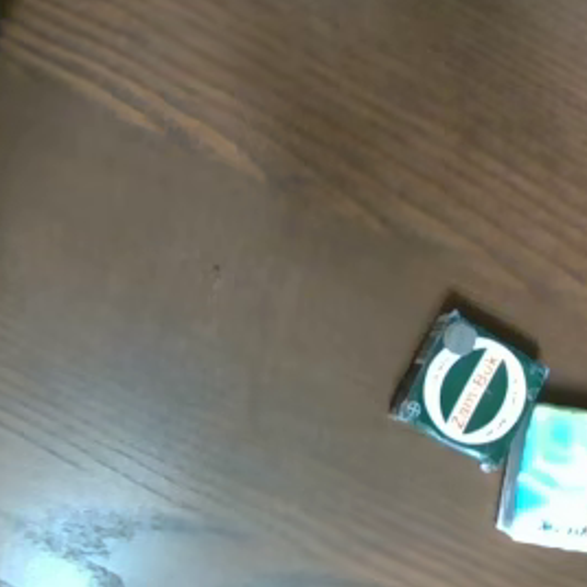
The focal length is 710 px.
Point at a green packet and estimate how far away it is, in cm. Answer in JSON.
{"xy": [467, 393], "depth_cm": 37.7}
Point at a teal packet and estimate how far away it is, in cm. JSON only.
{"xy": [555, 502], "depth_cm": 37.7}
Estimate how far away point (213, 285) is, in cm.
38.6
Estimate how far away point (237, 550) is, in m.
0.386
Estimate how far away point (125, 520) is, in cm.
37.9
